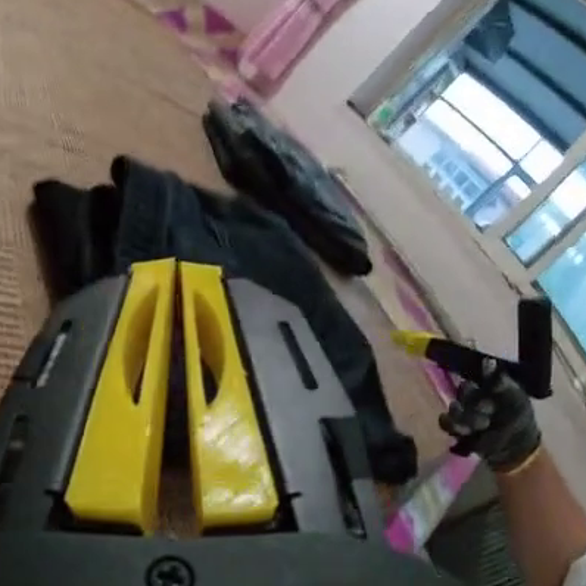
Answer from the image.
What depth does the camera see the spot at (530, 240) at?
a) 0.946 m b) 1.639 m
b)
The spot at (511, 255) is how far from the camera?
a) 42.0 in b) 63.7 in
b)
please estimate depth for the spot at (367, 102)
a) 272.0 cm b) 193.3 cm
b)
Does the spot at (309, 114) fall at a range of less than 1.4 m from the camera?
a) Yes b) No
b)
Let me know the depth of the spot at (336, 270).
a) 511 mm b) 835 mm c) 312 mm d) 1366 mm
b)
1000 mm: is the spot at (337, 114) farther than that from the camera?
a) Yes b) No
a)
